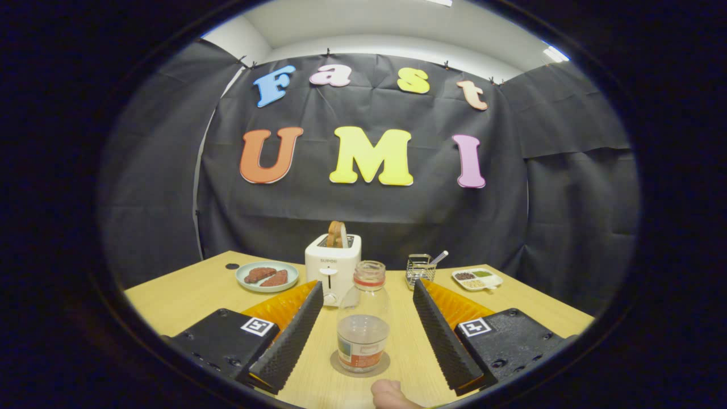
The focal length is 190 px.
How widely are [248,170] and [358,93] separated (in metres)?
0.684

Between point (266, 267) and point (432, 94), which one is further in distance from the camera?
point (432, 94)

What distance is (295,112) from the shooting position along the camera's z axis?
73.7 centimetres

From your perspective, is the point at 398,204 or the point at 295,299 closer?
the point at 295,299

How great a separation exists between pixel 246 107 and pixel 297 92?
32.2cm

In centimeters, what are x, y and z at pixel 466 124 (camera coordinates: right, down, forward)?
(50.8, -51.7, 77.1)

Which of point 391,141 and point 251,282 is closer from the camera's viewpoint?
point 251,282

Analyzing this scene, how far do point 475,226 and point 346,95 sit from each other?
955 millimetres

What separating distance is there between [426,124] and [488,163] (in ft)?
1.242

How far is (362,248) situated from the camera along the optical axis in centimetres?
72.5

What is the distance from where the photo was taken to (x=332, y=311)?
37.2cm

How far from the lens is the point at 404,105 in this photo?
2.527 feet

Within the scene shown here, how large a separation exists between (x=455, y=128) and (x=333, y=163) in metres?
0.628

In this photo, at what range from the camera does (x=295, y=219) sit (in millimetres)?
718

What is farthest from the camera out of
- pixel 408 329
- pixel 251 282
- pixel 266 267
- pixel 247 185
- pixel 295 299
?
pixel 247 185

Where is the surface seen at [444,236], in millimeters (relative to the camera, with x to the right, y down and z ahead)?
(324, 121, 746)

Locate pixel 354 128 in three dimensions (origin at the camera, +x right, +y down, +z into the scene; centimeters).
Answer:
(-6.4, -42.2, 74.6)

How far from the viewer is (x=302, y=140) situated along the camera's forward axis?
733 mm

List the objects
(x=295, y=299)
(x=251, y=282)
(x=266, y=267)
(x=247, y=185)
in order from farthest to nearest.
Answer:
(x=247, y=185) > (x=266, y=267) > (x=251, y=282) > (x=295, y=299)

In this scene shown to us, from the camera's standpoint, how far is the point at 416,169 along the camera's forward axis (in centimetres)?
74.5

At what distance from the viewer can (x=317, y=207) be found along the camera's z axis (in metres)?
0.723

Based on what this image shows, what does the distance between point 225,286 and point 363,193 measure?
62.3 cm

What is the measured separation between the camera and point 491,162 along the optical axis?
2.506 feet
